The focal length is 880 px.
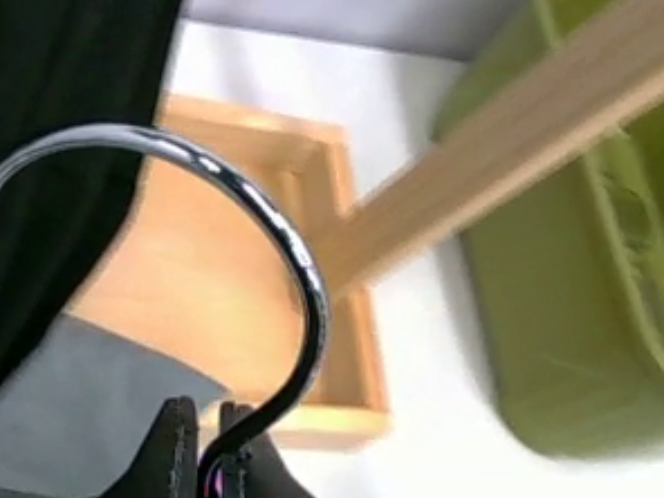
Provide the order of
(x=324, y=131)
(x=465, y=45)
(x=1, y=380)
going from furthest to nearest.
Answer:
1. (x=465, y=45)
2. (x=324, y=131)
3. (x=1, y=380)

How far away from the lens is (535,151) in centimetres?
44.5

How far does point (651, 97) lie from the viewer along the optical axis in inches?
15.77

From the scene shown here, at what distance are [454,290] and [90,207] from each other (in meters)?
0.395

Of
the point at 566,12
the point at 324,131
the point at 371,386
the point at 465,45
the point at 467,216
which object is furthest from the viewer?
the point at 465,45

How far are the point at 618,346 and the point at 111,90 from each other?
372 mm

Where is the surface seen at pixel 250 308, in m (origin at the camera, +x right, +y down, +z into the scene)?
(-0.059, 0.042, 0.617)

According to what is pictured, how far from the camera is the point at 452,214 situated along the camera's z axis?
49.5 cm

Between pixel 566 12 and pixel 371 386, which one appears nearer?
pixel 371 386

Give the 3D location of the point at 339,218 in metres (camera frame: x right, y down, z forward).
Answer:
(0.004, -0.021, 0.634)

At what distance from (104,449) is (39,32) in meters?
0.252

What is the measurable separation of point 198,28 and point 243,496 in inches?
26.16

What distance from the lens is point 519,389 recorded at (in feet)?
2.210

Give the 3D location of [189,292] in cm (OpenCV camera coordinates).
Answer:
(-9.9, 3.0, 59.8)

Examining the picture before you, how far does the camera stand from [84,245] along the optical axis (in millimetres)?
418

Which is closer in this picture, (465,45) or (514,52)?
(514,52)

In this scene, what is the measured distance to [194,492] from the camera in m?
0.103

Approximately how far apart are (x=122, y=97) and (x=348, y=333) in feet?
0.906

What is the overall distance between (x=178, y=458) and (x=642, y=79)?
13.14 inches

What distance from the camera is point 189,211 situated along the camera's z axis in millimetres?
629

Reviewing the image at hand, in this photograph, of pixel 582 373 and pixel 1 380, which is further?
pixel 582 373

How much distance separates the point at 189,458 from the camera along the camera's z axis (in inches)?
4.43

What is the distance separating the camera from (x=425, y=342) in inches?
27.27
